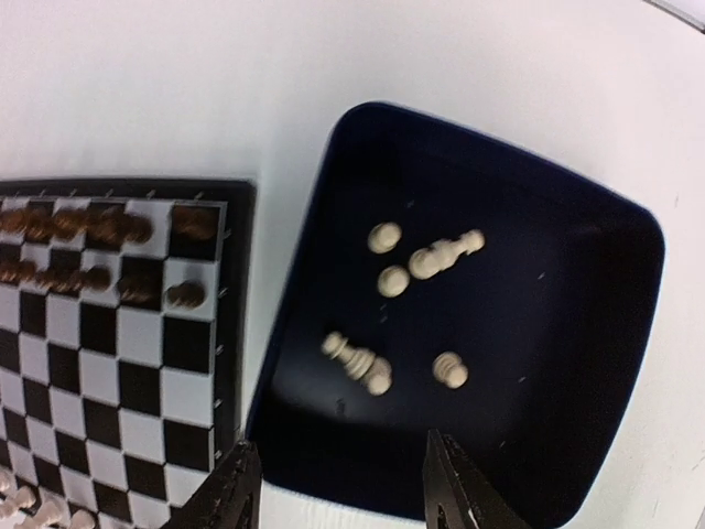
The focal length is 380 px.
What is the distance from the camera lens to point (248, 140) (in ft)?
0.703

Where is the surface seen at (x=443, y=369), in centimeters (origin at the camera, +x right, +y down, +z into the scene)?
(5.4, 5.7, 19.6)

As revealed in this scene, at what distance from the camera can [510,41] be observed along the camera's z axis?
213 millimetres

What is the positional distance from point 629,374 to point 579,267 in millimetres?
78

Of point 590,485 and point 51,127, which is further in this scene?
point 51,127

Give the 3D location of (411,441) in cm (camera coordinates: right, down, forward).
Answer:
(4.0, 10.5, 20.7)

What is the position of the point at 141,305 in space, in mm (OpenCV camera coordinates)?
(-118, 23, 197)

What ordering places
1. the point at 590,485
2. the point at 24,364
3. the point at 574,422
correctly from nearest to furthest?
1. the point at 590,485
2. the point at 574,422
3. the point at 24,364

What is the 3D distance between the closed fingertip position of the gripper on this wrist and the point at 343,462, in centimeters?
12.5

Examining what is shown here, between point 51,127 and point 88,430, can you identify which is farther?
point 51,127

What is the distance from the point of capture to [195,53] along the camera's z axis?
216 mm

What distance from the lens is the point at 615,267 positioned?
0.186 meters

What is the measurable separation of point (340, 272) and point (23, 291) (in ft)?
0.731

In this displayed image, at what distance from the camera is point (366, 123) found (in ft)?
0.560

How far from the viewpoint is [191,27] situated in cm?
21.7

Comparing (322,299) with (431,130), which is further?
(322,299)

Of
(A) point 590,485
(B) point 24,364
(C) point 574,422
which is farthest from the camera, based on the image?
(B) point 24,364

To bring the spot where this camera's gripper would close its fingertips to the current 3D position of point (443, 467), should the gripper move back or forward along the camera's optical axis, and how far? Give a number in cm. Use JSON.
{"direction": "back", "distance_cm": 1.7}

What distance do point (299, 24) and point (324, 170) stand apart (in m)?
0.136

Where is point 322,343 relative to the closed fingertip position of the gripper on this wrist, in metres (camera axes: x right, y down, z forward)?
(-0.012, -0.008, 0.116)

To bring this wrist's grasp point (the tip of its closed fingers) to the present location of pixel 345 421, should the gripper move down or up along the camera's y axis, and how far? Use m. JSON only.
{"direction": "down", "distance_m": 0.039}

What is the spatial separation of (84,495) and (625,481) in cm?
40.8

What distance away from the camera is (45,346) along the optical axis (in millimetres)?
198

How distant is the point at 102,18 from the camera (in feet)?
0.719

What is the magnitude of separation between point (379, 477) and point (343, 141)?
18.3cm

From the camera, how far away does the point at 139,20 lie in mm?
218

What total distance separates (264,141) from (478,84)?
0.457 ft
